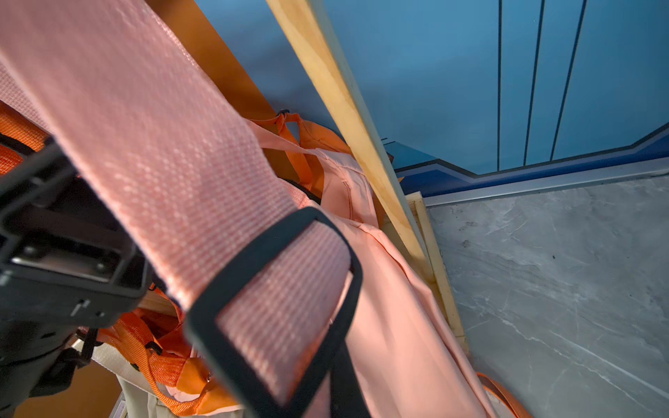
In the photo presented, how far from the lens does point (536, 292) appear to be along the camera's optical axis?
322 mm

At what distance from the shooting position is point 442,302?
1.079ft

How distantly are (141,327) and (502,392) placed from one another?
0.401m

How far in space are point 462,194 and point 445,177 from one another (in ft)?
0.142

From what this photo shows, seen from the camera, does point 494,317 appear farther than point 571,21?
Yes

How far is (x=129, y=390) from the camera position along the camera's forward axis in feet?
1.289

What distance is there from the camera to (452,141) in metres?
0.397

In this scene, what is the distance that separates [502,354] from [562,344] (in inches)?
2.57

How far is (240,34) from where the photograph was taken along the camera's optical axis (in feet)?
1.048

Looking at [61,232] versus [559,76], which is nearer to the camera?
[61,232]

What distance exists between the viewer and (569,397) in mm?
260

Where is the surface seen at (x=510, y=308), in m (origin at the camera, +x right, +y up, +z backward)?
(0.255, -0.135, -0.326)

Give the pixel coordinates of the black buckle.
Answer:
[275, 290]

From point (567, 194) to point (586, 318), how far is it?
0.176 metres

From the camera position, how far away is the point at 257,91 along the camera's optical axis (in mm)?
382

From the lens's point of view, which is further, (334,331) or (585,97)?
(585,97)

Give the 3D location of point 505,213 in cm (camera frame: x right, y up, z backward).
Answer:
(30.2, -1.4, -39.6)

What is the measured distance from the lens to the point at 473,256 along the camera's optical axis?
1.259 feet
